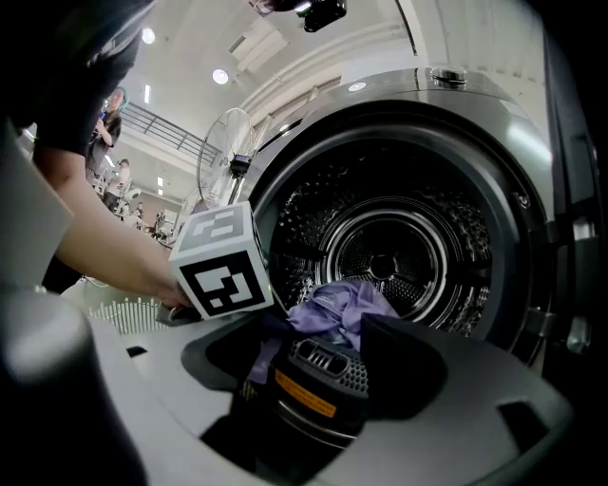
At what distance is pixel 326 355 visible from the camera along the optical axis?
156 millimetres

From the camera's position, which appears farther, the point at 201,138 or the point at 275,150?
the point at 201,138

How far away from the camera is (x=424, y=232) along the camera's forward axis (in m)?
0.462

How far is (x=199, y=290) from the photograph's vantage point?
9.0 centimetres

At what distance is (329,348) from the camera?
16.4 centimetres

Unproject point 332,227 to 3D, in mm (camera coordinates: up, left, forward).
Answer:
(67, -117, 658)

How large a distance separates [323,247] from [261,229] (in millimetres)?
411

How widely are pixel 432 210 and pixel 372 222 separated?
25.1cm

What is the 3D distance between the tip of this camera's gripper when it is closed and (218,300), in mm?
64

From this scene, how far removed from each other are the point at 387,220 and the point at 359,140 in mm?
474

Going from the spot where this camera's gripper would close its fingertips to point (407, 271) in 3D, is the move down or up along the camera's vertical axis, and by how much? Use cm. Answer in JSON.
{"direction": "down", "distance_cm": 6.4}

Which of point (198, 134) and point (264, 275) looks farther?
point (198, 134)

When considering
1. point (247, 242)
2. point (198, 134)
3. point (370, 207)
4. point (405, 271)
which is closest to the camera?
point (247, 242)

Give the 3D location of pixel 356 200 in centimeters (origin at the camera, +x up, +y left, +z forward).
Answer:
(18.0, -21.8, 59.6)

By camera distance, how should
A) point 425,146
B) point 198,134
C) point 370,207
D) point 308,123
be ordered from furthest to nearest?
point 198,134
point 370,207
point 308,123
point 425,146

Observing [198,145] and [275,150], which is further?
[198,145]

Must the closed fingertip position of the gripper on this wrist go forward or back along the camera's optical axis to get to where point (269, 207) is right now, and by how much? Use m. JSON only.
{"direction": "forward", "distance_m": 0.182}

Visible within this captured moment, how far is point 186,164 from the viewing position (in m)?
3.107

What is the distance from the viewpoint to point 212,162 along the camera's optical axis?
11.459 ft

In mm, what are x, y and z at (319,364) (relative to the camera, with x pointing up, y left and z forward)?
(-156, -16, 147)

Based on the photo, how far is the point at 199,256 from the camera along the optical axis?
0.268 ft

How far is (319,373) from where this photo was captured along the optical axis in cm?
13.9

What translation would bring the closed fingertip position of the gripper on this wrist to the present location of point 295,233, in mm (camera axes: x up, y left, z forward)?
(82, 35, 434)

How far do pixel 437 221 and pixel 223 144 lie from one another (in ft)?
17.073

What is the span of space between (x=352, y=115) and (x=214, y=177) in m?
4.626

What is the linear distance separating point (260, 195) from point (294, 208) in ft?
0.630

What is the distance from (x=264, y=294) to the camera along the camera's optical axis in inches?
4.35
